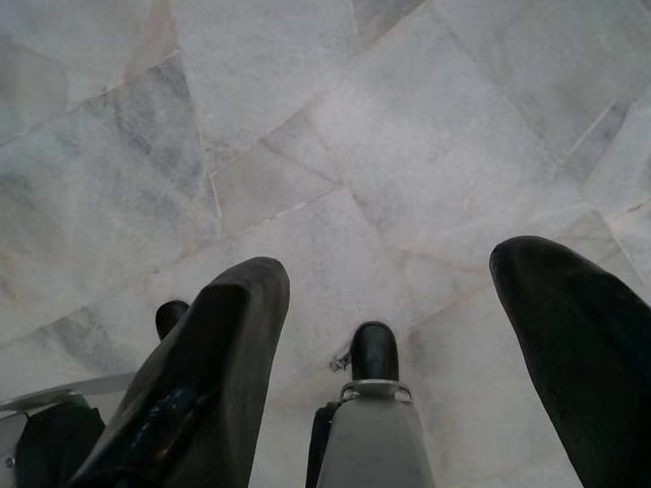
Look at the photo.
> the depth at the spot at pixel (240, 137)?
approx. 26.3 inches
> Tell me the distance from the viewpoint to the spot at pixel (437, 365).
approx. 25.3 inches
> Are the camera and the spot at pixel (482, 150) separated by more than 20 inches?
yes
